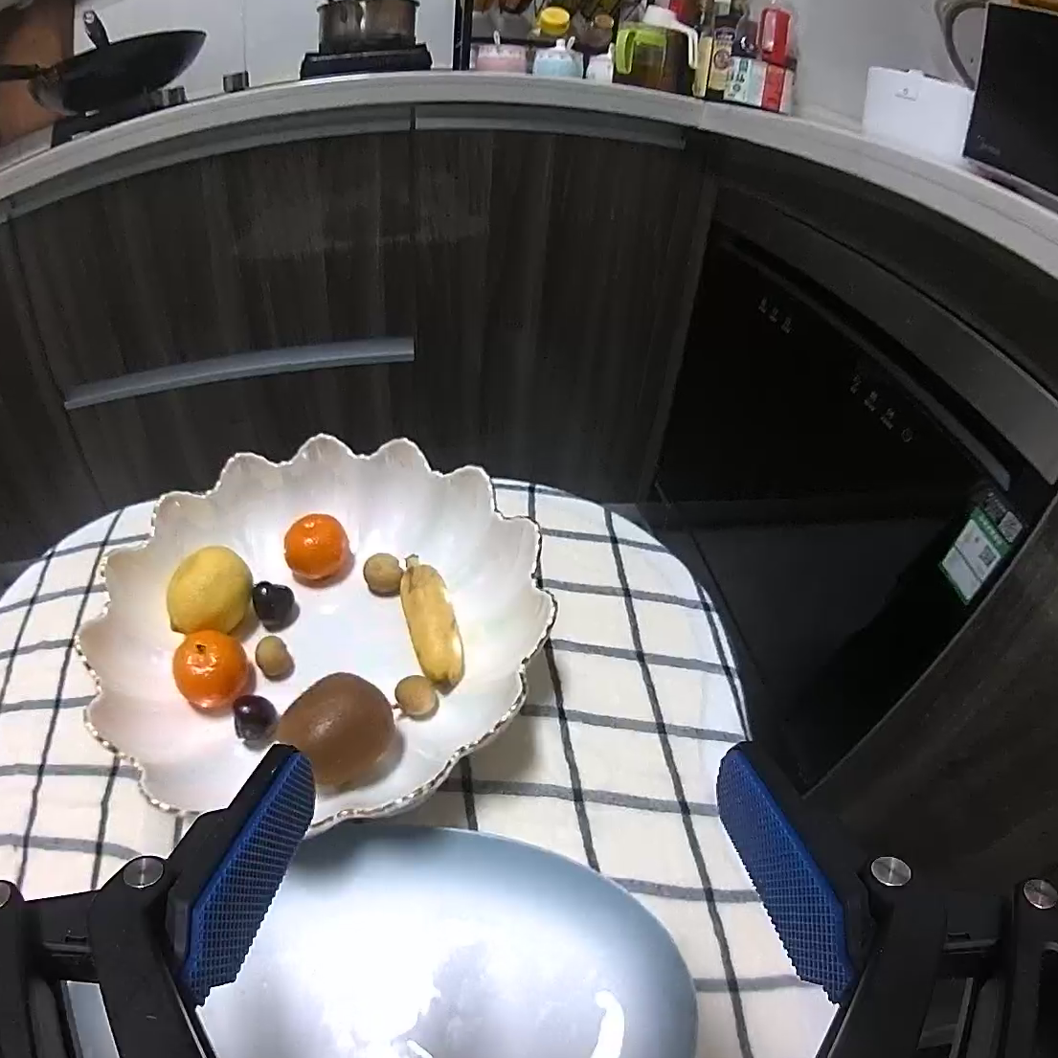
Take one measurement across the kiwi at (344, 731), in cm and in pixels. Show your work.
Real size ≈ 5.1 cm
Edge pixels: (305, 689), (375, 764)
Size in pixels = √((375 - 305)² + (764 - 689)²) = 103 px
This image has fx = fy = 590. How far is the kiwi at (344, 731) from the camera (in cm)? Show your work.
Depth = focal length × real size / size in pixels = 590 × 5.1 / 103 = 29.2 cm
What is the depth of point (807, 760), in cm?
61.5
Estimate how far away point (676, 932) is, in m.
0.261
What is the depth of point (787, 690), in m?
0.657
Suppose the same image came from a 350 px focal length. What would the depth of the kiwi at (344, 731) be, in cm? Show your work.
Depth = focal length × real size / size in pixels = 350 × 5.1 / 103 = 17.3 cm
